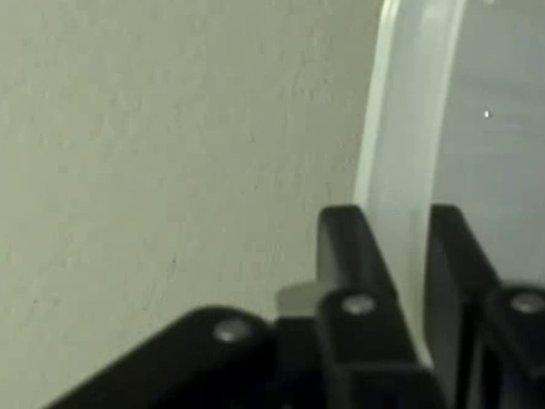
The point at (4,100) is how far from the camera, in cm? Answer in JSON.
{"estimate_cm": 42.4}
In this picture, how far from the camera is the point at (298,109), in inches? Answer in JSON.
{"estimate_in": 20.5}
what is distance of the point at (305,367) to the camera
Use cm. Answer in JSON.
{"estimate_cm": 12.3}
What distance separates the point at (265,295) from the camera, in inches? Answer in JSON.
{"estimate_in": 19.8}
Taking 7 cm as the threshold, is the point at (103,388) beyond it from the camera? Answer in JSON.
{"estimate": true}
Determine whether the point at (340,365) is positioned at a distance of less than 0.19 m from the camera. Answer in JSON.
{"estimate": true}
